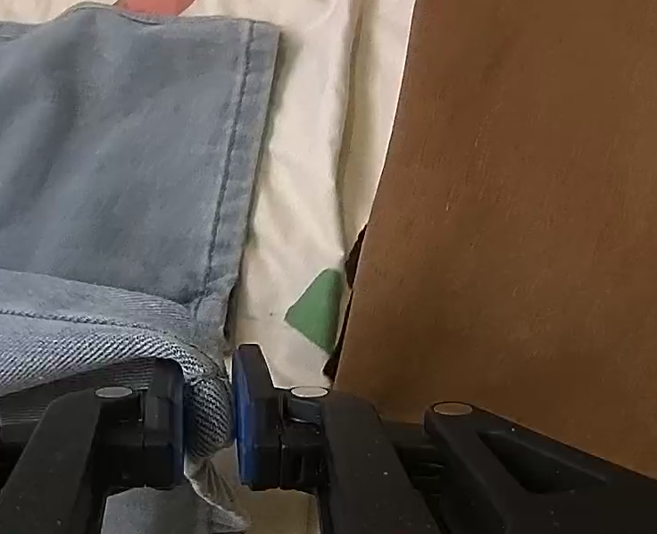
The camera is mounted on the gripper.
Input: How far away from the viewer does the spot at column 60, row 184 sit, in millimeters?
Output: about 379 mm
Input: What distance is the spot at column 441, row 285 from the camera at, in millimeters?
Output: about 268 mm
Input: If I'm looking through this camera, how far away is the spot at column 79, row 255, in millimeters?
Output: about 364 mm
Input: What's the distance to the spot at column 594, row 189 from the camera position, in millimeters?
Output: about 271 mm
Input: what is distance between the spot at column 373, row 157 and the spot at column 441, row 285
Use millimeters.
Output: about 128 mm
